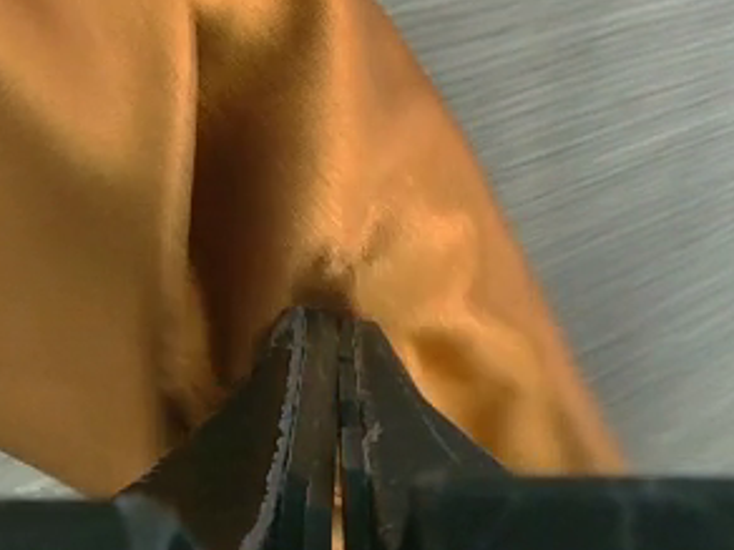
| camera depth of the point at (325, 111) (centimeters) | 13.5 |
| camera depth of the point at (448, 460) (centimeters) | 9.0 |
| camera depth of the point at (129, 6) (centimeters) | 11.8 |
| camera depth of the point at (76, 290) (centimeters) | 13.0 |
